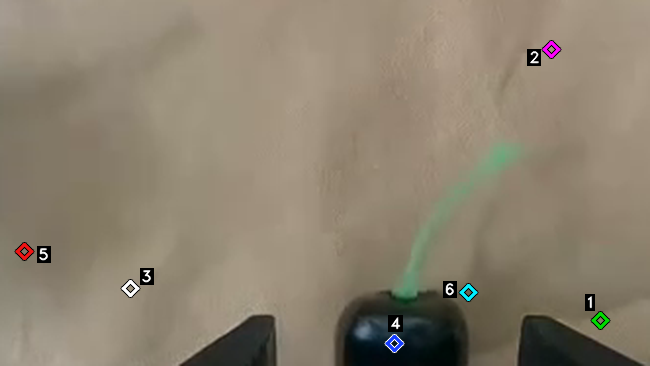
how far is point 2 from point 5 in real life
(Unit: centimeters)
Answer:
10.8
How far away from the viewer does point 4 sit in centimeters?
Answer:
10.7
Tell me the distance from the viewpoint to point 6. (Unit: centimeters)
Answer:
12.0
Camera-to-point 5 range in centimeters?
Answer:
12.3
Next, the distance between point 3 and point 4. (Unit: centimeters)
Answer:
5.2
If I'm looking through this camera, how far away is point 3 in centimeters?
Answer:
12.2
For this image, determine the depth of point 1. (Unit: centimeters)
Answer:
11.9
